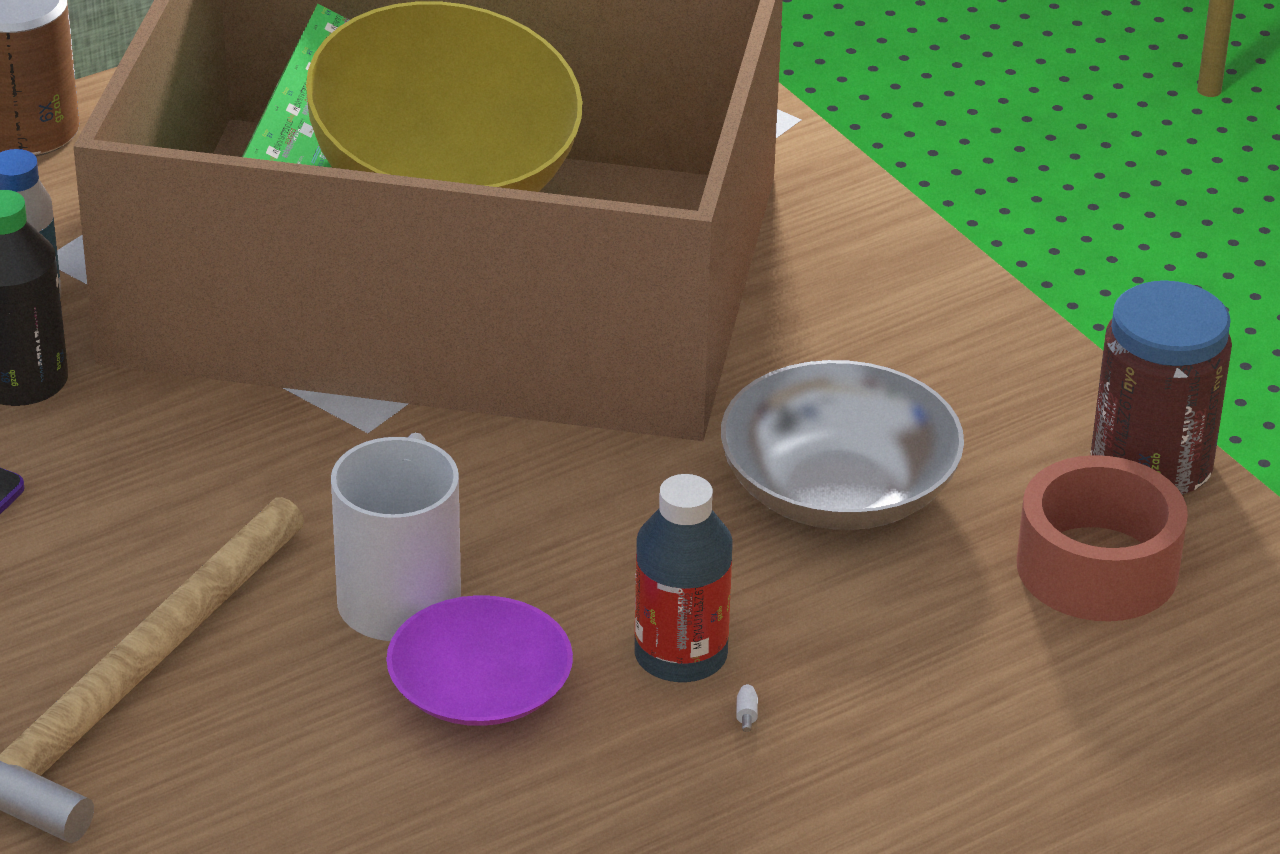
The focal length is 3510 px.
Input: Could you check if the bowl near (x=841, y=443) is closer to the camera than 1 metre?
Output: No.
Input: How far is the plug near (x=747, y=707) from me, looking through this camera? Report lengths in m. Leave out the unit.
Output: 2.01
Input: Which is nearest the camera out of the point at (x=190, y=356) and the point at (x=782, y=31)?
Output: point at (x=190, y=356)
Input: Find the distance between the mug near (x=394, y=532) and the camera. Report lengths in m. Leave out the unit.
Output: 2.02
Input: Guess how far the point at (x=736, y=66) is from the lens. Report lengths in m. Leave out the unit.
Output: 2.39
